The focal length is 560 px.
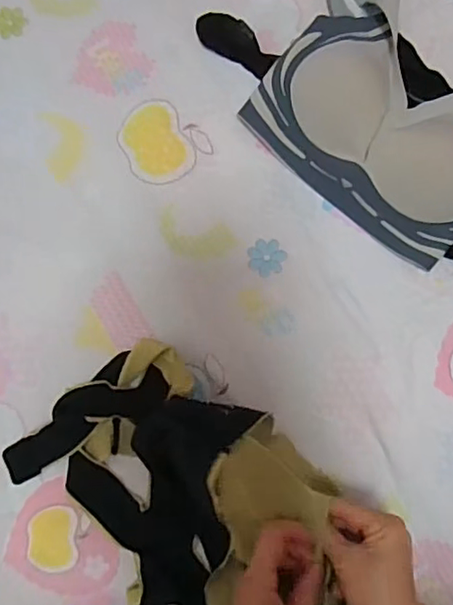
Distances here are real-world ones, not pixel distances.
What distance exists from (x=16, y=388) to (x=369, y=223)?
385 mm

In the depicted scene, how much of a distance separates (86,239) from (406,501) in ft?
1.31

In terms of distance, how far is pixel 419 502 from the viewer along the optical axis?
1.757ft

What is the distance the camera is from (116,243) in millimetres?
573

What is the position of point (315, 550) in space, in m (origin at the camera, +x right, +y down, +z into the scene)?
(0.072, 0.193, 0.460)

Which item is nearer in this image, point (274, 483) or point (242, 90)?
point (274, 483)

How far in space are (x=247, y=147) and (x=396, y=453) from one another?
1.101 feet

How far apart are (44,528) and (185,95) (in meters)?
0.45

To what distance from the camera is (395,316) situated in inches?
21.54

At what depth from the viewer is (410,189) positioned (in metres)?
0.54

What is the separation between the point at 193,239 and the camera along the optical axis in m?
0.57

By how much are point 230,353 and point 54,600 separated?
0.27m

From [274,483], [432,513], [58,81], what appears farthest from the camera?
[58,81]

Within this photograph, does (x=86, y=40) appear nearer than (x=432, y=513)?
No

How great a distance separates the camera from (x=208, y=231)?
0.57m

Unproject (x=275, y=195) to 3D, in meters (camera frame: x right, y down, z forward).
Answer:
(0.052, -0.111, 0.563)

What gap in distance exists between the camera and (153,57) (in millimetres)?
589

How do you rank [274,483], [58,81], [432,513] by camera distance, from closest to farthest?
[274,483], [432,513], [58,81]

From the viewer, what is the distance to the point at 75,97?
0.59m

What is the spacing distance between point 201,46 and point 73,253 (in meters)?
0.26

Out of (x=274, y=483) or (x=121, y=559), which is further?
(x=121, y=559)

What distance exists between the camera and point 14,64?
1.959ft

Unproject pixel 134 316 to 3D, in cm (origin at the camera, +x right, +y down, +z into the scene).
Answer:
(-9.0, 1.1, 56.4)
